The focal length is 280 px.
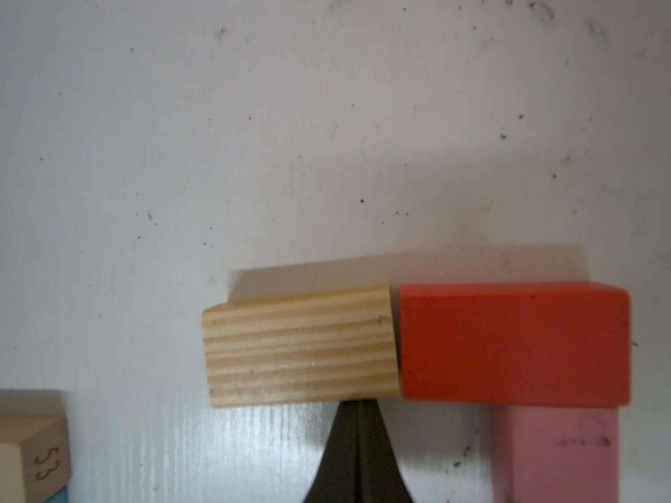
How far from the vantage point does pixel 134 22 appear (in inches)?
4.47

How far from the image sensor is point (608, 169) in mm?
91

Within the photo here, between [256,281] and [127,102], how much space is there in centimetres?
8.3

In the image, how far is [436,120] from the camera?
98 mm

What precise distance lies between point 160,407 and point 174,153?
0.304 ft

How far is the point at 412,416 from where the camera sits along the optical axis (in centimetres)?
10.4

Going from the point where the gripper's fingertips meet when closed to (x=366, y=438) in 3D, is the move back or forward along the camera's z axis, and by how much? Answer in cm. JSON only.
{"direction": "back", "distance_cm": 2.1}

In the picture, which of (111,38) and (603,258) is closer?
(603,258)

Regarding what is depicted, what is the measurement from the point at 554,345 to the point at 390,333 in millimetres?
48

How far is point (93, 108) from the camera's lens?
117mm

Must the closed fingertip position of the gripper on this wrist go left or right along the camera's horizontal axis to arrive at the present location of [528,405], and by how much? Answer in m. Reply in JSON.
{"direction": "right", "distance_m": 0.052}

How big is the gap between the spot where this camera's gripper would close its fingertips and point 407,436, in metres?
0.027

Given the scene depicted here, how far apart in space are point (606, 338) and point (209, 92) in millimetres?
153

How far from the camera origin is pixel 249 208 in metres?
0.108

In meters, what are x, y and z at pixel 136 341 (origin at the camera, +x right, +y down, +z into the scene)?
(-0.078, 0.033, 0.116)

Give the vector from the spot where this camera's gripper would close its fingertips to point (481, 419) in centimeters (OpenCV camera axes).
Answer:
(4.7, 0.8, 0.5)

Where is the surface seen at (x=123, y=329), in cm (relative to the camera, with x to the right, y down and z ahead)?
(-8.3, 2.8, 11.7)

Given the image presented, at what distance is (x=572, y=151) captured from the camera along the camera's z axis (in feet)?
0.302

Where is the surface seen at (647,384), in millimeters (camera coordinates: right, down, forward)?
(109, 43, 92)

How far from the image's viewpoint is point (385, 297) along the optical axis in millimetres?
87

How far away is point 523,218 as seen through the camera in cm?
9.5

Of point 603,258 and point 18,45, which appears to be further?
point 18,45

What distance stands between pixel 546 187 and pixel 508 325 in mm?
48

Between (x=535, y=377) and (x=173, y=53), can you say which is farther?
(x=173, y=53)

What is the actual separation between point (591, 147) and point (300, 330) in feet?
0.376
